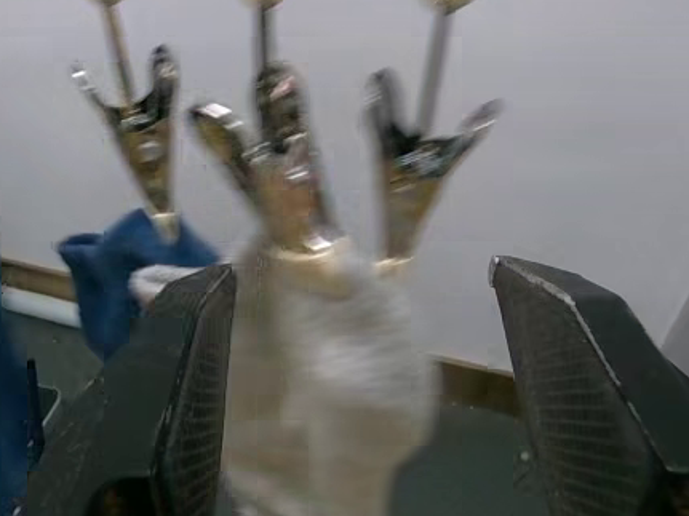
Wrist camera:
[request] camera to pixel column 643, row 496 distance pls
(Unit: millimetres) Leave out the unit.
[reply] 66
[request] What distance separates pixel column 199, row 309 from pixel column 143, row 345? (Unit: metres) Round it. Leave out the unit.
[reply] 0.01
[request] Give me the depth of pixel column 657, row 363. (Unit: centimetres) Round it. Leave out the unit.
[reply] 7
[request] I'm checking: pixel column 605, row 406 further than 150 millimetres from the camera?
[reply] Nope.
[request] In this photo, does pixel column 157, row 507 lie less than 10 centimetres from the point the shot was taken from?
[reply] Yep.
